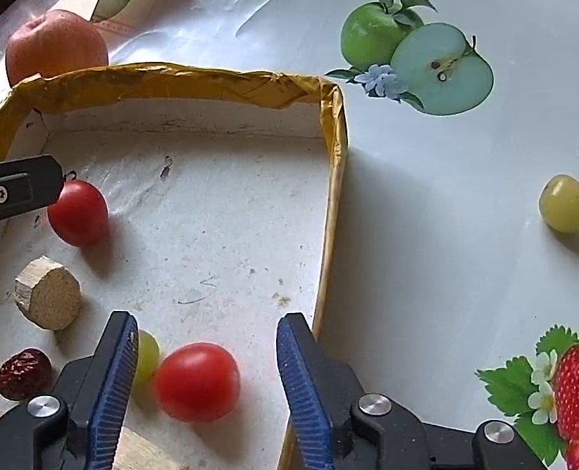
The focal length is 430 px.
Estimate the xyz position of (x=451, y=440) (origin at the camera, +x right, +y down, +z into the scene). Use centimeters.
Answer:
(3.6, 4.3, 8.0)

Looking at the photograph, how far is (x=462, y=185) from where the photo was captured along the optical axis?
0.19 metres

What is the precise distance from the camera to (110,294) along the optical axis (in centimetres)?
18.8

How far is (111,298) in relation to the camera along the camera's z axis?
18.7cm

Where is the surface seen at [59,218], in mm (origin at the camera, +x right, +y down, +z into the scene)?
(-107, -7, 182)

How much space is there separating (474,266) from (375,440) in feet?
0.39

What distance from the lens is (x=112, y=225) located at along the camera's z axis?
0.20 metres

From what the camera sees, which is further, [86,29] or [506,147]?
[86,29]

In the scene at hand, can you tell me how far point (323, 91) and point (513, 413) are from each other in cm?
15.4

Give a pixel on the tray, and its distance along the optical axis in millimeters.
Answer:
[163, 80], 198 millimeters

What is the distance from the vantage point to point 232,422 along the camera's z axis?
6.15 inches

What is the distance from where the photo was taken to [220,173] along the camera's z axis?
0.682 feet

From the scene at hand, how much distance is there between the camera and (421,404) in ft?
0.51

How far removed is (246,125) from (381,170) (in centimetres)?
7.0

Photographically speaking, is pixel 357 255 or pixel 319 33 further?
pixel 319 33

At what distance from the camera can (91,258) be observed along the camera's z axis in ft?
0.65

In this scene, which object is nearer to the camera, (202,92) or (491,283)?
(491,283)

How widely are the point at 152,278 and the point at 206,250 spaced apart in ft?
0.09
